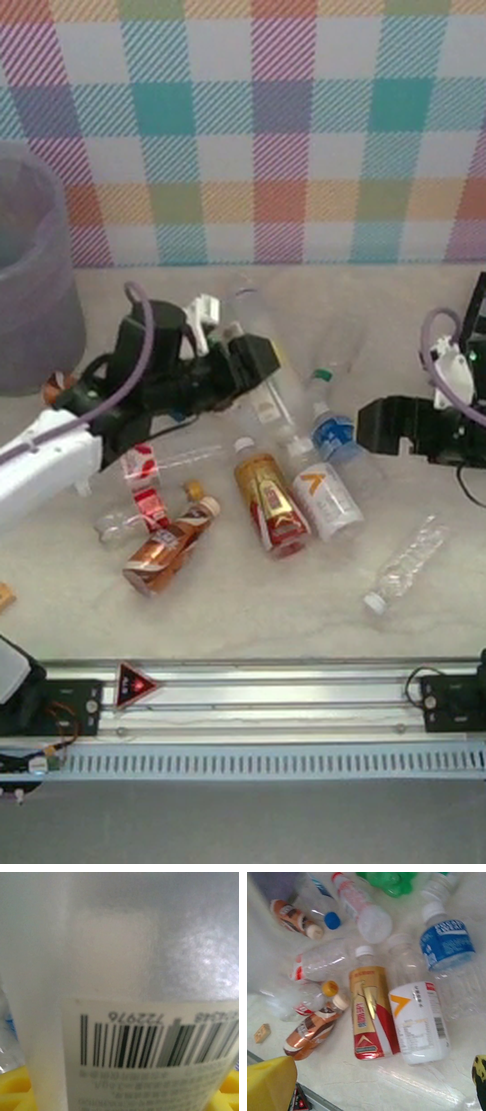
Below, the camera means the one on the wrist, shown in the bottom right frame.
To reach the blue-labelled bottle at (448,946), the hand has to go right.
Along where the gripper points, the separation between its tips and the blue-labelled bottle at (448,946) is 167 millimetres.
